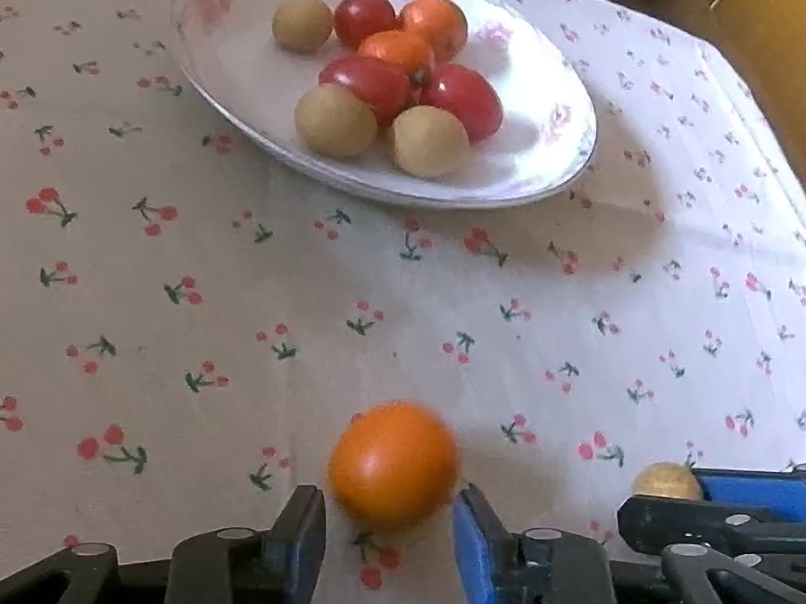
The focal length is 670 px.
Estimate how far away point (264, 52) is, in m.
0.26
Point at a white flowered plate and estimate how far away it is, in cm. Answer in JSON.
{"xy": [523, 168], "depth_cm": 26.5}
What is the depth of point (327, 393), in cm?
20.2
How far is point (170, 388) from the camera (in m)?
0.18
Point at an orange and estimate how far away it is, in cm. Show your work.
Position in the image: (394, 464)
Endpoints: (359, 522), (433, 412)
Span in pixels = √((433 − 359)² + (522 − 412)²) = 133 px
Real span ≈ 3.4 cm
Distance from the camera = focal length × real span ÷ span in pixels = 670 × 3.4 ÷ 133 = 17.1 cm
